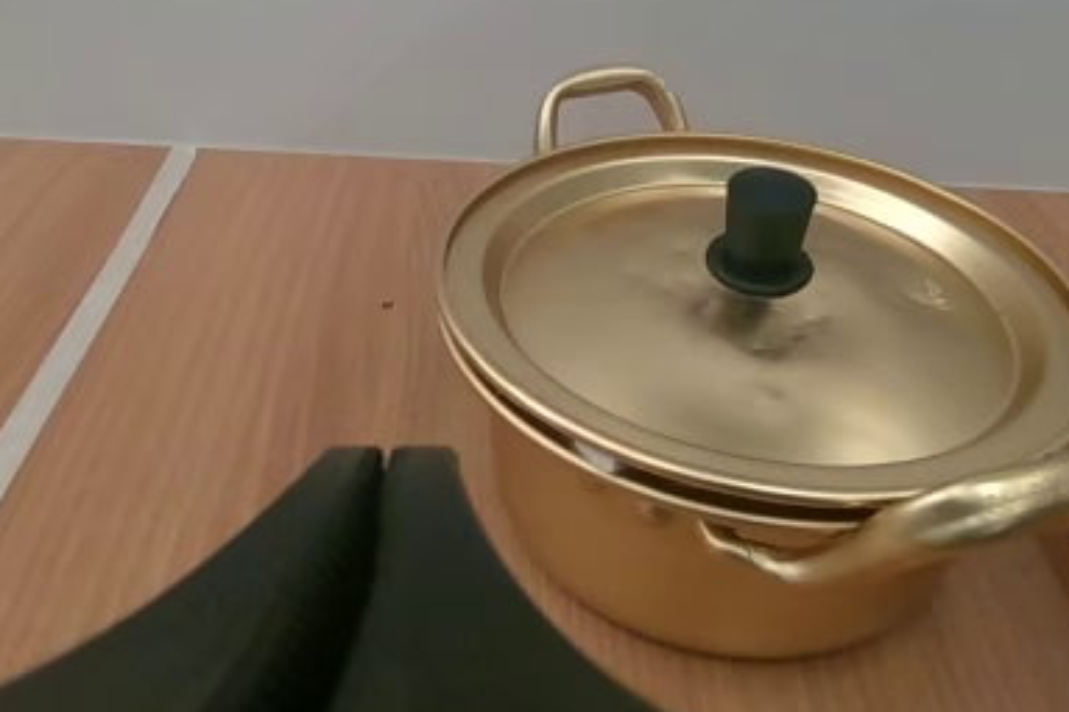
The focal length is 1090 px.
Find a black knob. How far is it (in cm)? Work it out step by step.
Pixel: (763, 230)
Endpoints: (758, 297), (764, 169)
Span in pixels = √((764 − 758)² + (297 − 169)²) = 128 px
Physical span ≈ 3.3 cm
Depth = focal length × physical span / span in pixels = 1090 × 3.3 / 128 = 28.1 cm
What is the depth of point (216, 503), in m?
0.312
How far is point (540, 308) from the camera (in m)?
0.280
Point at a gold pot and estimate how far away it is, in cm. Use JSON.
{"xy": [766, 397], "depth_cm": 24.7}
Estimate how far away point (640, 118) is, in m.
0.488
